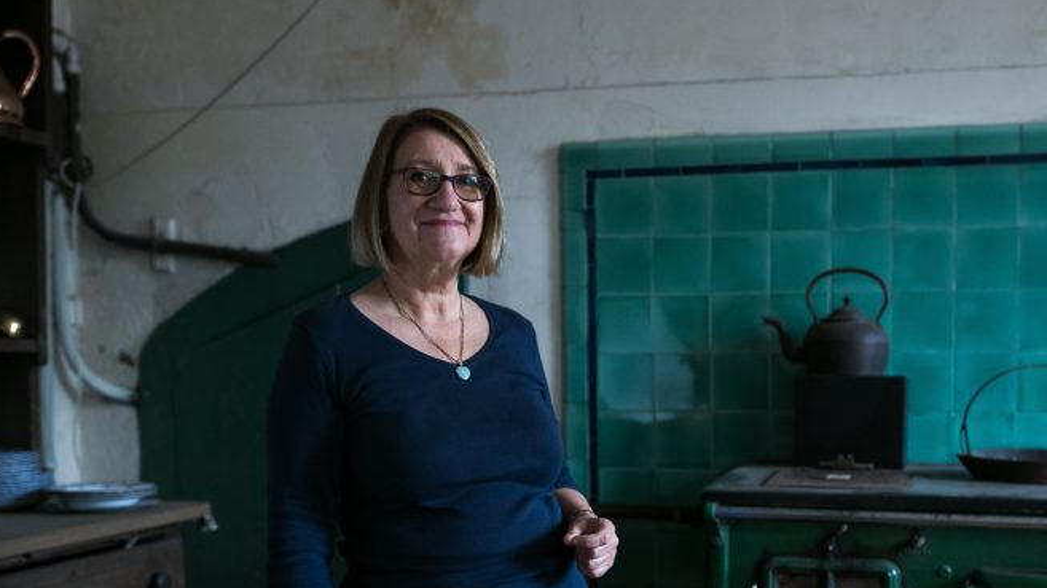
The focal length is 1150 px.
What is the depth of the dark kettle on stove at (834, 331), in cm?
262.5
